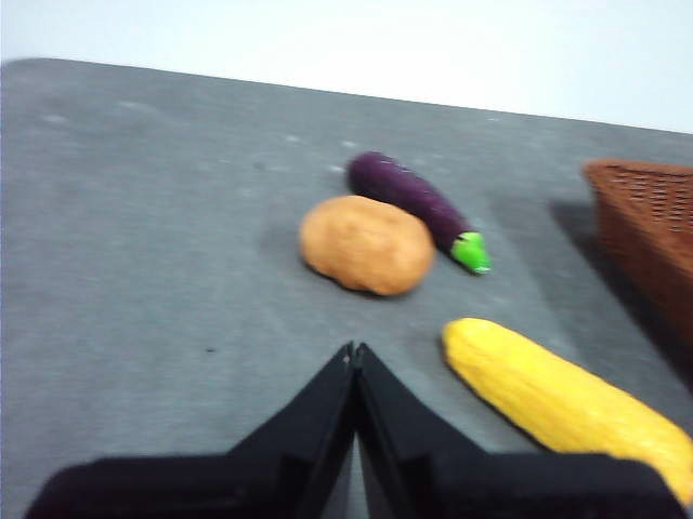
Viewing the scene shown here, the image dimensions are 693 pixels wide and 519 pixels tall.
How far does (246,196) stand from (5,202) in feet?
0.57

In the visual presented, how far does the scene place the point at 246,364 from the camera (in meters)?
0.27

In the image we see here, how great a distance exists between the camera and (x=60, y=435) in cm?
22.0

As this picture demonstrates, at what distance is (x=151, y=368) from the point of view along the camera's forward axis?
0.847 ft

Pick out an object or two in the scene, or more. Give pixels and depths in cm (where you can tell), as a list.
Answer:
- eggplant (417, 207)
- potato (367, 244): 30.4 cm

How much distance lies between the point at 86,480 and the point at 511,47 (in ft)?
2.46

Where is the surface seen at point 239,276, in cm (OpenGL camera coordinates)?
(-7.7, -1.1, -33.1)

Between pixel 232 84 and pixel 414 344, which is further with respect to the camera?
pixel 232 84

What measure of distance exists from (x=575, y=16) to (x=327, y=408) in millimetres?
741

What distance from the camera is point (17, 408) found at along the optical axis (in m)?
0.23

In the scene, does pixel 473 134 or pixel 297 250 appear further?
pixel 473 134

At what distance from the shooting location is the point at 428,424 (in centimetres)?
8.8

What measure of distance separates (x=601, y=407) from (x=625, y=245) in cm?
19.3

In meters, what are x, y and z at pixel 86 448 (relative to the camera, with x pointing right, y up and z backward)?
(-0.118, -0.083, -0.217)

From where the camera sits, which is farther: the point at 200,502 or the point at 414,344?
the point at 414,344

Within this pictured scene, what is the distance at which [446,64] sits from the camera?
694 mm

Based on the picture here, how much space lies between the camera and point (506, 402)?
0.827 ft

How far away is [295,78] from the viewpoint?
69.1 centimetres
